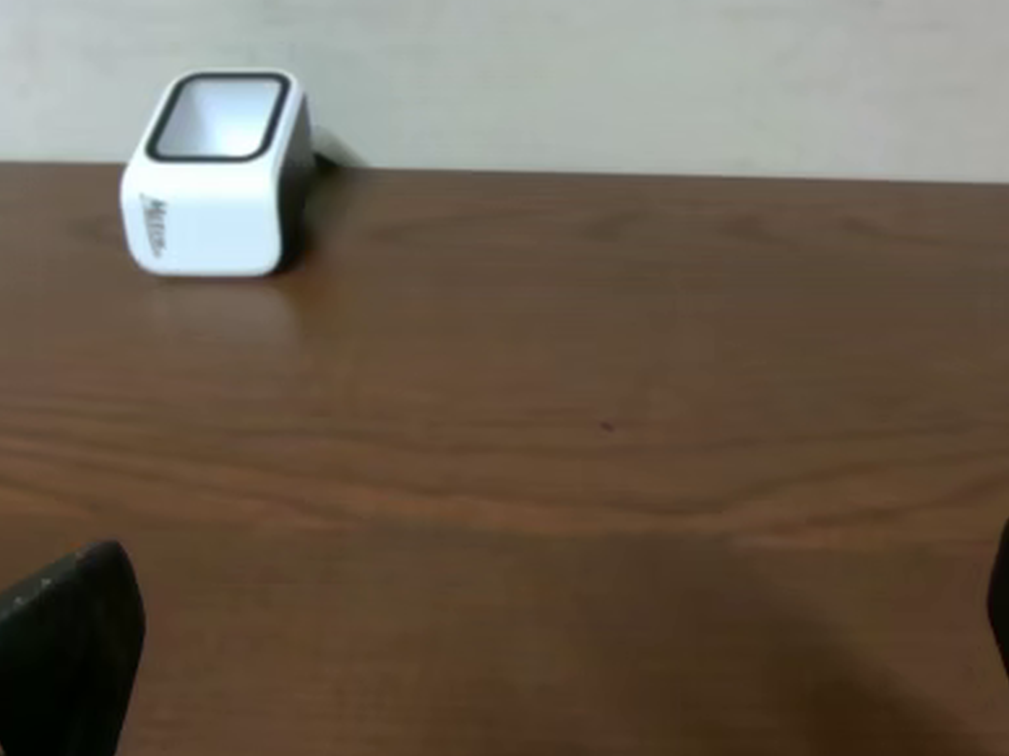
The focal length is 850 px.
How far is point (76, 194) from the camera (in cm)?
58.8
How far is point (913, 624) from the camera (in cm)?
28.7
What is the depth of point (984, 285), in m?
0.48
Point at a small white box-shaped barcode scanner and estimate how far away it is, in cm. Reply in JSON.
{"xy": [217, 175], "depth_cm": 46.1}
